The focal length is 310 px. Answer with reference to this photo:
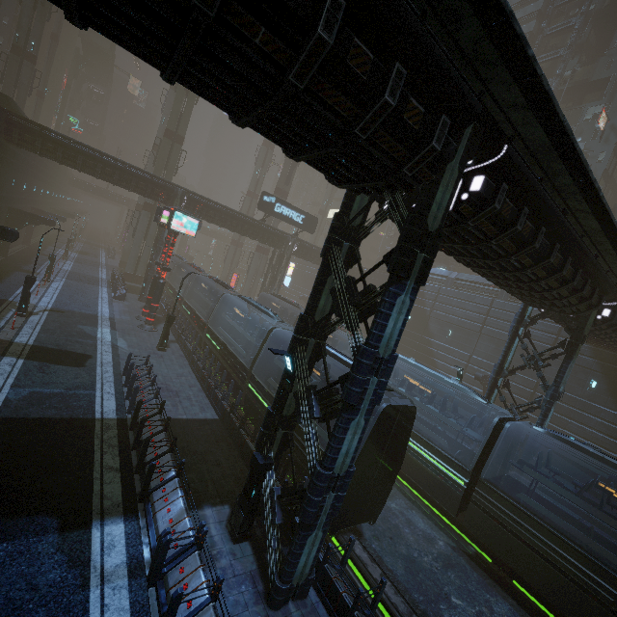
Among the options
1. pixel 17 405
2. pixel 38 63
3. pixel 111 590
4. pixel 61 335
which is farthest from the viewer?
pixel 38 63

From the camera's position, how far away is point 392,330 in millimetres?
7039

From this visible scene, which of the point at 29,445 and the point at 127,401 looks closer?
the point at 29,445

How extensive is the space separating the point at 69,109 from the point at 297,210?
82.0 m

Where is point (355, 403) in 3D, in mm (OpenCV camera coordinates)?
(1038, 2109, 6852)

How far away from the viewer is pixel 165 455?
10203mm

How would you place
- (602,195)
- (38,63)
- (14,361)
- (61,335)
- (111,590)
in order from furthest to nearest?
(38,63), (61,335), (14,361), (602,195), (111,590)

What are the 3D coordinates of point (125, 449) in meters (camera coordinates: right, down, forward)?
(-6.39, 4.94, 10.80)

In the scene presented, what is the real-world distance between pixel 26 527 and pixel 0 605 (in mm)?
1751

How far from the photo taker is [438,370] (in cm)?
3353

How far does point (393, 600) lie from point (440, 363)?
89.4 feet

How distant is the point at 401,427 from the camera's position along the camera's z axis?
427 inches

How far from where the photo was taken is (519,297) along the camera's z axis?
1458 cm

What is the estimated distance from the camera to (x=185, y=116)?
123 feet

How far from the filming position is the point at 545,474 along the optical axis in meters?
11.7

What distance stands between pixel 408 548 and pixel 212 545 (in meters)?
8.26

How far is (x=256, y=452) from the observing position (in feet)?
29.2

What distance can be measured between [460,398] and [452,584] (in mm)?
22447

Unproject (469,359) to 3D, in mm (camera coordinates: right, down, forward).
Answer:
(16300, 5140, 31328)

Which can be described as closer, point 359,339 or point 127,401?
point 359,339

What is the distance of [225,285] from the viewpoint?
25000 millimetres

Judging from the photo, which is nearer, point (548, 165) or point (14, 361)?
point (548, 165)

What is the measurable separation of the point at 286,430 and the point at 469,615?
8.88 meters
